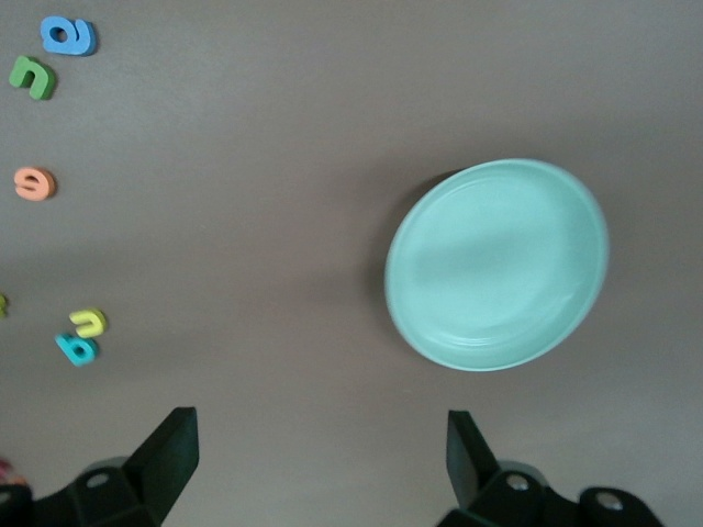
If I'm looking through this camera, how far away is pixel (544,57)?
I'd estimate 342 millimetres.

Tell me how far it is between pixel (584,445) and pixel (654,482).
Best guess: 116 millimetres.

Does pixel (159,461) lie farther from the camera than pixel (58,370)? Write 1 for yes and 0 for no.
0

